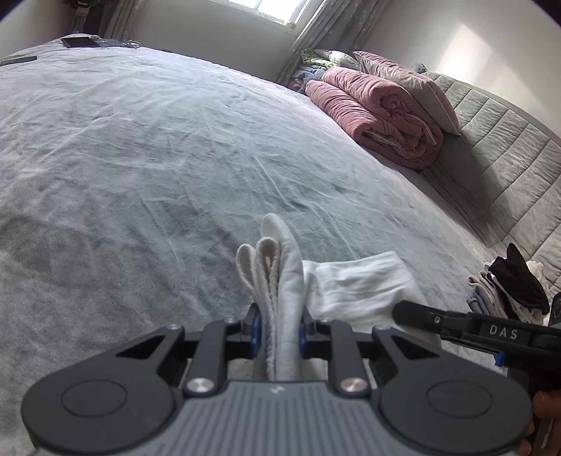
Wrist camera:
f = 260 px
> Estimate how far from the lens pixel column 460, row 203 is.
It's about 895 millimetres away.
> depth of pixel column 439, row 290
It's 353 millimetres away.
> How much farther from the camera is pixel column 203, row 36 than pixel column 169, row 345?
Around 1531 millimetres, I think.
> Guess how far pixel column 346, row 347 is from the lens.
Close to 81 millimetres.
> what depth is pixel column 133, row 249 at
Looks like 176 millimetres.
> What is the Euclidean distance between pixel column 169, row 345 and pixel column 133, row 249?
~126 millimetres
